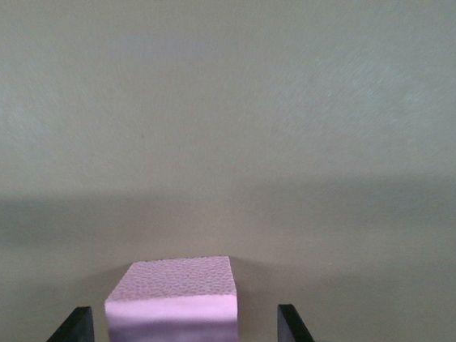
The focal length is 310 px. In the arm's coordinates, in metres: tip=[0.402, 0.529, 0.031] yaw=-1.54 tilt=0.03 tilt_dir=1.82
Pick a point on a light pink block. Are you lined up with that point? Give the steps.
Light pink block: at (172, 324)
Where the gripper would land: (186, 309)
Error right in the picture ~ -0.003 m
Error up in the picture ~ 0.009 m (measured in the arm's xy plane; from this camera angle, the point appears below the landing spot)
Picture right, in the arm's axes = (cos(yaw), sin(yaw)) = (cos(-1.54), sin(-1.54)) = (0.031, -1.000)
Picture up, in the arm's axes = (-sin(yaw), cos(yaw)) = (1.000, 0.031)
Move = error right * picture right + error up * picture up = -0.003 * (0.031, -1.000) + 0.009 * (1.000, 0.031) = (0.009, 0.003) m
Target = tip + move = (0.402, 0.529) + (0.009, 0.003) = (0.411, 0.532) m
Distance to move = sqrt(0.009**2 + 0.003**2) = 0.009 m
Lined up (within 0.02 m)? 0.009 < 0.02, so yes
